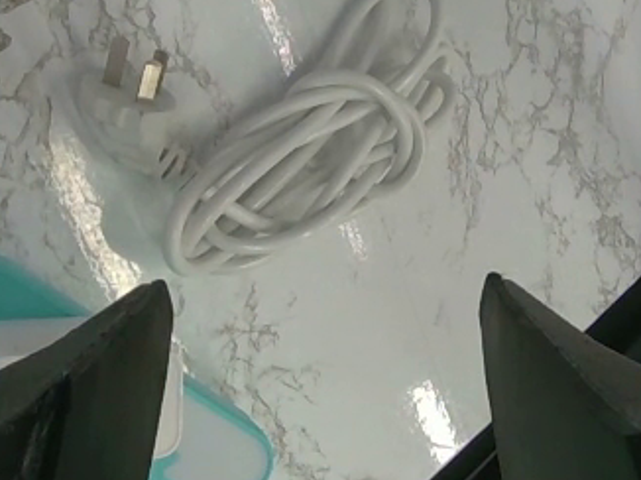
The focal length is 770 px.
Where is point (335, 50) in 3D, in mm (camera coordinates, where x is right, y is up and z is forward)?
(7, 89, 358)

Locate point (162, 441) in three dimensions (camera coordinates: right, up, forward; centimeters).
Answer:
(-4.4, -5.6, 21.8)

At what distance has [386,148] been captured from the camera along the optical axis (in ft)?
1.131

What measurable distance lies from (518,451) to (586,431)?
35 millimetres

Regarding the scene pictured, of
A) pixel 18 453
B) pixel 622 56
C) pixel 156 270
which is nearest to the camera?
pixel 18 453

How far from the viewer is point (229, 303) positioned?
338 mm

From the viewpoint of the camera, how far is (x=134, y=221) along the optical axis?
1.017 ft

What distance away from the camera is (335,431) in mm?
378

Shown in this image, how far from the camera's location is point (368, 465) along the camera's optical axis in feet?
1.287

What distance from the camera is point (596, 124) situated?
481mm

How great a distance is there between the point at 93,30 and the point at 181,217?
0.081m

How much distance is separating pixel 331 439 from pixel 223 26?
0.655ft

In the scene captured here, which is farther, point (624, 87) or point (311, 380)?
point (624, 87)

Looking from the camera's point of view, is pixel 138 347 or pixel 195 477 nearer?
pixel 138 347

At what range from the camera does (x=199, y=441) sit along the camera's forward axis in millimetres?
283

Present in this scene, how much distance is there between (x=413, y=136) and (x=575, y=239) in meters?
0.186

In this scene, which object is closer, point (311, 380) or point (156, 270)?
point (156, 270)

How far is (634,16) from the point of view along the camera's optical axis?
49.7 centimetres

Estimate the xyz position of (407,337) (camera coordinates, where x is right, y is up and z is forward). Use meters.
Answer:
(0.045, -0.050, 0.401)

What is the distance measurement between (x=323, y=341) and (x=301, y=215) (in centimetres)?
6.3

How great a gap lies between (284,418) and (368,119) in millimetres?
142

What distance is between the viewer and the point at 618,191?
501 millimetres

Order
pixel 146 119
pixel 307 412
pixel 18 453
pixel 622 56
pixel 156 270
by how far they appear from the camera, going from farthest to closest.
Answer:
pixel 622 56, pixel 307 412, pixel 156 270, pixel 146 119, pixel 18 453
